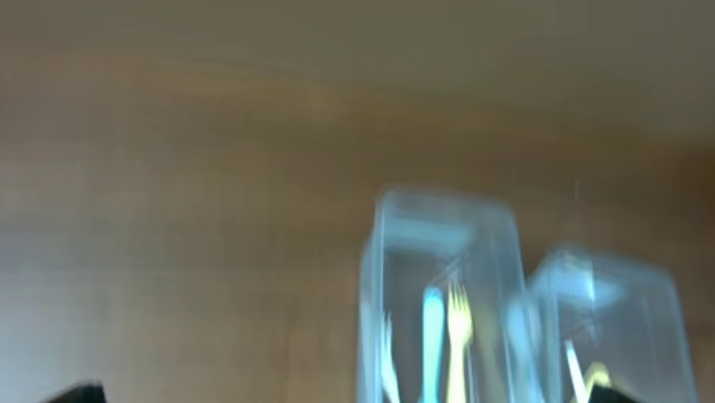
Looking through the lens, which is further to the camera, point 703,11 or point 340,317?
point 703,11

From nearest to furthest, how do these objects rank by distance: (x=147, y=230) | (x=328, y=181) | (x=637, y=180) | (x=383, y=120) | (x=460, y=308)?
(x=147, y=230), (x=460, y=308), (x=328, y=181), (x=383, y=120), (x=637, y=180)

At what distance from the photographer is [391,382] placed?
455mm

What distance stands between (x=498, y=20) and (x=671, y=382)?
1.287 feet

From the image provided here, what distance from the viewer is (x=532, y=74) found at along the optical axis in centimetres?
60.5

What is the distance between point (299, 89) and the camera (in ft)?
1.986

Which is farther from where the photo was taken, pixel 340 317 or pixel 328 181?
pixel 328 181

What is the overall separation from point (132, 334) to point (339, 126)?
0.317m

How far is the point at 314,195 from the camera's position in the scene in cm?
53.9

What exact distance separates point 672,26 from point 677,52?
0.046 metres

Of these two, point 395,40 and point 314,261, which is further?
point 395,40

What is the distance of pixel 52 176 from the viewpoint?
481mm

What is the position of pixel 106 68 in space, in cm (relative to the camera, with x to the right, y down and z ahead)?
(-28.1, -14.8, 55.8)

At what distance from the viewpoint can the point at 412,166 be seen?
58.9 centimetres

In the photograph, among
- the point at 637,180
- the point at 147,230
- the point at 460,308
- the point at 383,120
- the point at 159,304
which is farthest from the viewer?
the point at 637,180

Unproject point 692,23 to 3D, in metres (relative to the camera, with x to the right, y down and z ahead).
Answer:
(0.353, -0.186, 0.538)

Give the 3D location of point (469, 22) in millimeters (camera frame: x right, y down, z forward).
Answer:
(117, -187, 535)

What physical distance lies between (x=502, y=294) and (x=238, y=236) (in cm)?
26.8

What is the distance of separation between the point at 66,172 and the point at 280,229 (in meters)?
0.218

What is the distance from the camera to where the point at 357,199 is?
0.548 metres

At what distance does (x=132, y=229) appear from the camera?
1.554 ft

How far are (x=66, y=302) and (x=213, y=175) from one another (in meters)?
0.184

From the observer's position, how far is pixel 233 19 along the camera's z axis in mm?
529
